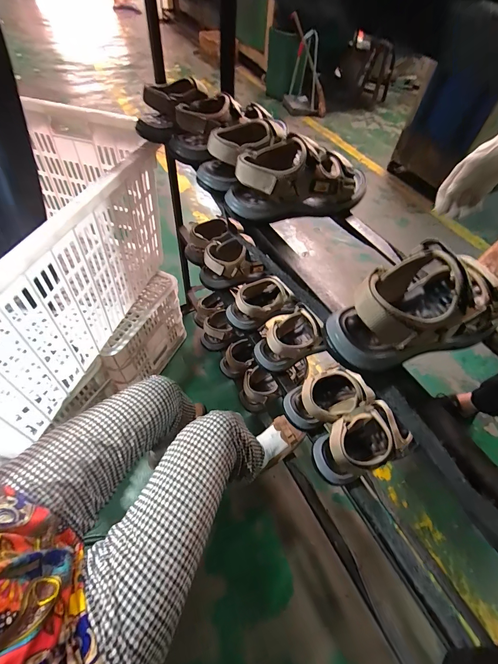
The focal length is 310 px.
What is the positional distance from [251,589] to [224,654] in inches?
5.58

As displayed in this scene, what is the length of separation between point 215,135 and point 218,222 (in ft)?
1.16

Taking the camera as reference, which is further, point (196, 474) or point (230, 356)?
point (230, 356)

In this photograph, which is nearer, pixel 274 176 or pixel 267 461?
pixel 274 176

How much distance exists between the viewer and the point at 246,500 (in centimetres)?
86.8

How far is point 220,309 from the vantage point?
41.13 inches

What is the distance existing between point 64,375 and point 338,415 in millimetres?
638

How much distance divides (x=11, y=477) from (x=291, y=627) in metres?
0.84

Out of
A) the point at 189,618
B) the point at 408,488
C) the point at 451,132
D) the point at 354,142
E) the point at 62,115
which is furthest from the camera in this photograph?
the point at 354,142

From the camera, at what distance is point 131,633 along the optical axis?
0.33 m

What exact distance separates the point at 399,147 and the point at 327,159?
71.23 inches

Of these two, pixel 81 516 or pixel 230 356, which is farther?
pixel 230 356

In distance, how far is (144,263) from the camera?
968 millimetres

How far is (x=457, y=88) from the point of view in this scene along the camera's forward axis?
1619 millimetres

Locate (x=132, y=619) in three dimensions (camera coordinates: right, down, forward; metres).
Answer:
(-0.125, 0.310, 0.332)

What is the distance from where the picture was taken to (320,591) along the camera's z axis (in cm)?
74.6

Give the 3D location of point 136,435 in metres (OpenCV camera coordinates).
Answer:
(-0.187, 0.172, 0.511)

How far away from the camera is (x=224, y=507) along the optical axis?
86.4 centimetres

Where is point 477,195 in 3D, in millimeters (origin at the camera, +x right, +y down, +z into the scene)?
(457, -272, 615)

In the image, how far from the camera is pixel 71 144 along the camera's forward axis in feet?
2.74

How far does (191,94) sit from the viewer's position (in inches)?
24.52

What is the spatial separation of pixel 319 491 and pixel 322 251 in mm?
1116

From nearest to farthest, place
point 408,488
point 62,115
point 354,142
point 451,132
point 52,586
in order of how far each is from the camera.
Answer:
point 52,586 → point 62,115 → point 408,488 → point 451,132 → point 354,142
